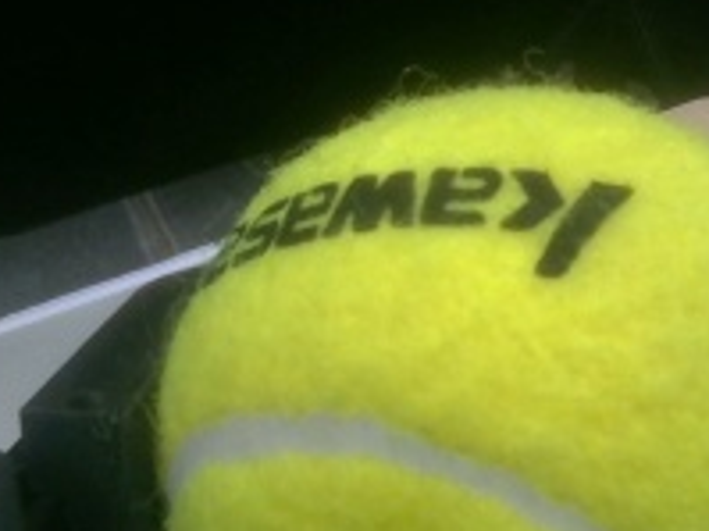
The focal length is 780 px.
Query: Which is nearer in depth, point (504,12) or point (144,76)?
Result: point (144,76)
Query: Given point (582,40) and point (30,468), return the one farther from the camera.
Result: point (582,40)
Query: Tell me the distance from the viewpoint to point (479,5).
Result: 1.30 metres
